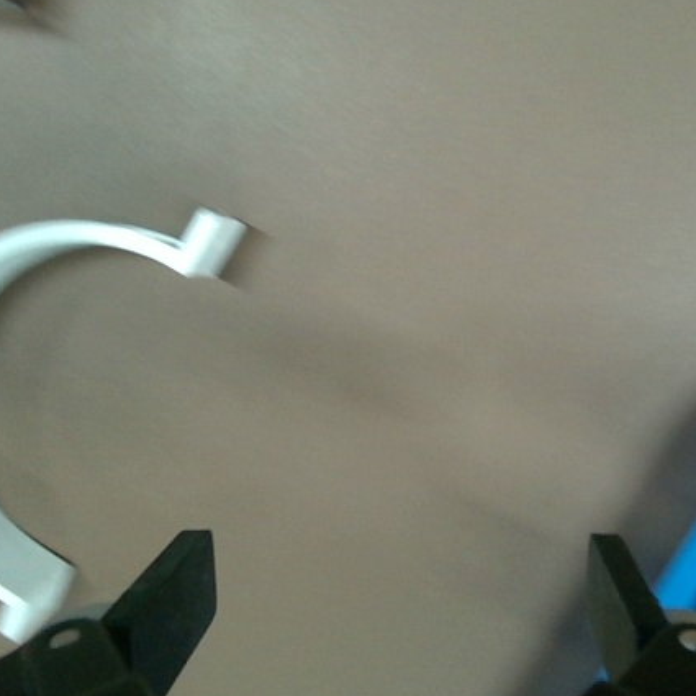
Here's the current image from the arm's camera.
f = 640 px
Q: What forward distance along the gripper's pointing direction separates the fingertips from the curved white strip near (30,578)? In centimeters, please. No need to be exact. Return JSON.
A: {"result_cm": 10}
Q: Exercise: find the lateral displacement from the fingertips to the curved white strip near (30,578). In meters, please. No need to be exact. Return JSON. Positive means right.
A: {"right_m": -0.16}
